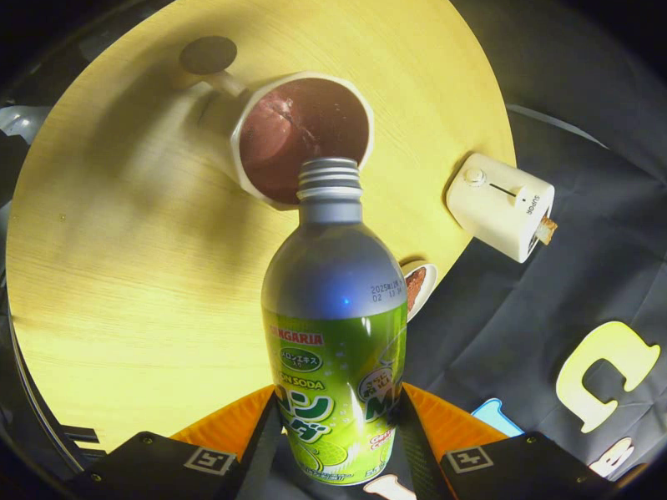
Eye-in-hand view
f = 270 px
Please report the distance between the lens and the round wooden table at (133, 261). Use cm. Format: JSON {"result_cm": 21.9}
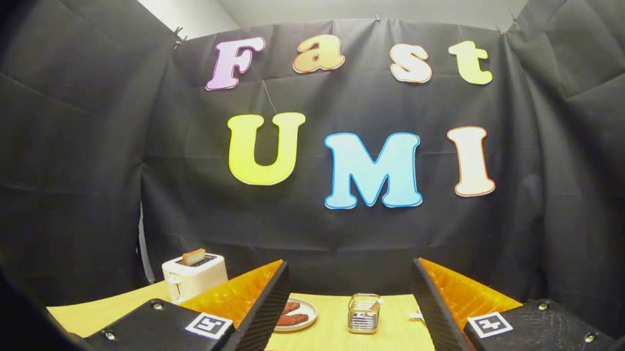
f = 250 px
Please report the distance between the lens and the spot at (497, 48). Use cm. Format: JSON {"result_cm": 79.4}
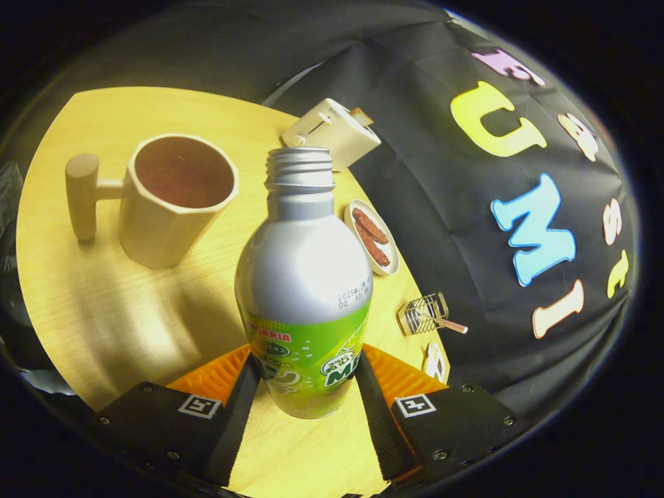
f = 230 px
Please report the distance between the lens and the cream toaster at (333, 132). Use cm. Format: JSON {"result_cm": 39.4}
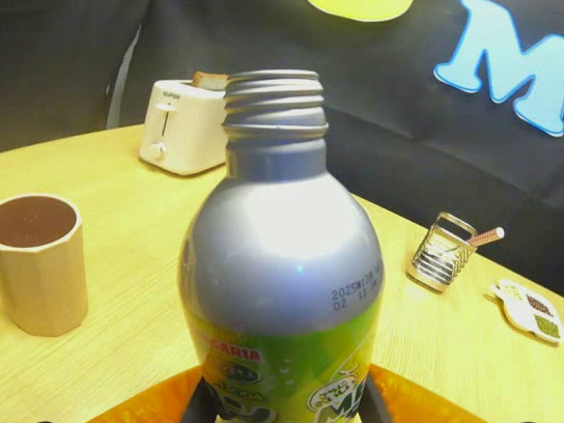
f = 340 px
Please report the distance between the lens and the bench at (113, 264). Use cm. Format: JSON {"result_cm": 34.0}
